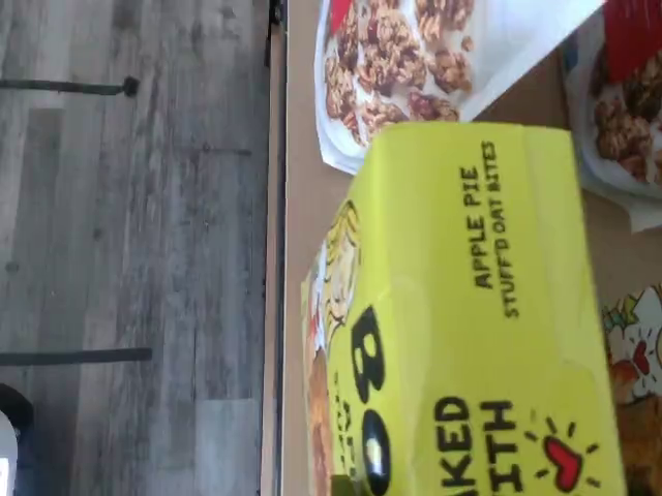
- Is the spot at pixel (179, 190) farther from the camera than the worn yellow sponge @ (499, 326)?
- I don't see any worn yellow sponge in this image.
